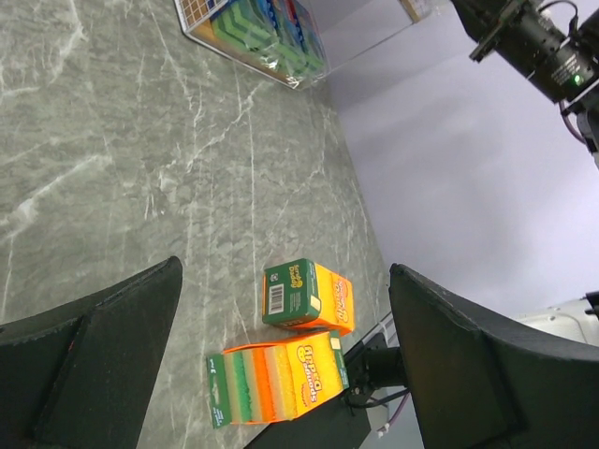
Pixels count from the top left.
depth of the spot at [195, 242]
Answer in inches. 15.7 inches
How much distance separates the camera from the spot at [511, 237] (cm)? 75.3 centimetres
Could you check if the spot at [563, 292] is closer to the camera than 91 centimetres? yes
